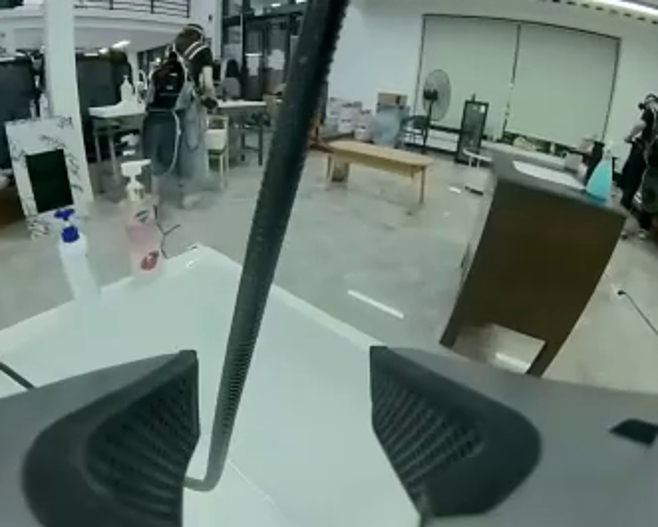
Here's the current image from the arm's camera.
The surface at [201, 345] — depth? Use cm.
58.0 centimetres
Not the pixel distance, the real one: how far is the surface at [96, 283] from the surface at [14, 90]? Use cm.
248.5 centimetres
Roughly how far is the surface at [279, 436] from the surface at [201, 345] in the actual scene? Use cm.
23.6 centimetres
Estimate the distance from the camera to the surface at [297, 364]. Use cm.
52.8 centimetres
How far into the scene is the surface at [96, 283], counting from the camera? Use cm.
44.5 centimetres
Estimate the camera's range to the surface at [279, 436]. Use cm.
49.1 centimetres
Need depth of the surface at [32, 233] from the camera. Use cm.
142.0 centimetres
